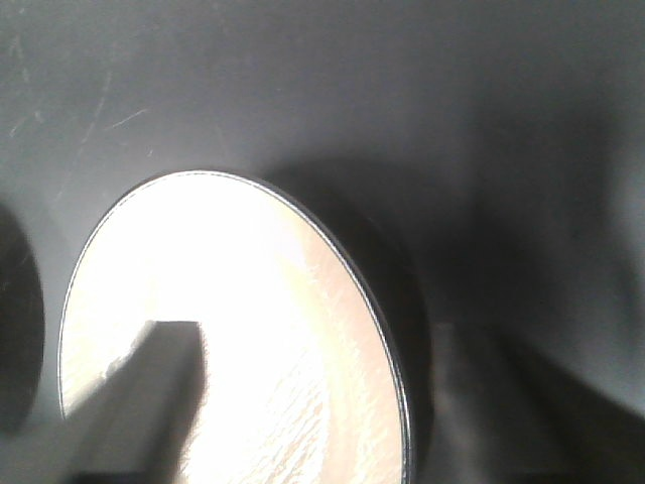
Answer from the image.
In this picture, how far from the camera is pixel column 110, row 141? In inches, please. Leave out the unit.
13.3
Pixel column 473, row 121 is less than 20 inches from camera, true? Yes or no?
Yes
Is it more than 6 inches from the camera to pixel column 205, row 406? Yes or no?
Yes
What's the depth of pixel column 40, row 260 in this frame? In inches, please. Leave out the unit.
15.0
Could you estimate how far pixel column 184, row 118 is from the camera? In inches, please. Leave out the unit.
11.8
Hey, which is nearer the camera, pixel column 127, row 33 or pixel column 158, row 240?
pixel column 158, row 240
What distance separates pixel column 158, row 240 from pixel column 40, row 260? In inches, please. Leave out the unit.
7.0
